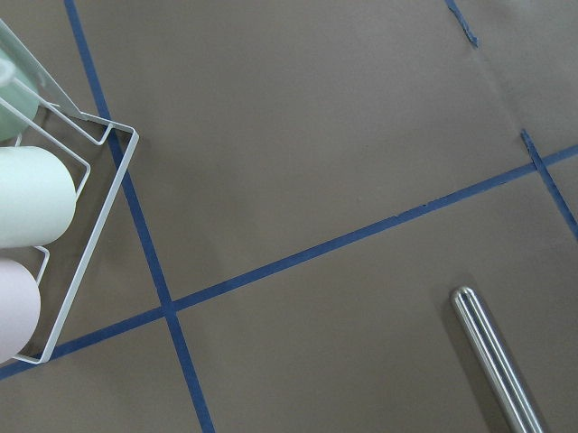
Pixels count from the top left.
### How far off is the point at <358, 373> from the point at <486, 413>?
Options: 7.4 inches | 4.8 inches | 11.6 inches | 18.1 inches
4.8 inches

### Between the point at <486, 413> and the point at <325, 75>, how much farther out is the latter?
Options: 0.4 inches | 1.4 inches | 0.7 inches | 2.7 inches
2.7 inches

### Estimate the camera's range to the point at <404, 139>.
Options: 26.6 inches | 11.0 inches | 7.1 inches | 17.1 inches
17.1 inches

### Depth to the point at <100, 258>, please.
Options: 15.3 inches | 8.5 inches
15.3 inches

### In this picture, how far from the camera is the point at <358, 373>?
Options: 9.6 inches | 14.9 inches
14.9 inches

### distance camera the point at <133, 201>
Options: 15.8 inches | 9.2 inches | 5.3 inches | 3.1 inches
15.8 inches

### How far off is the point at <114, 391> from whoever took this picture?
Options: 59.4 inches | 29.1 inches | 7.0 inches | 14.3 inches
14.3 inches

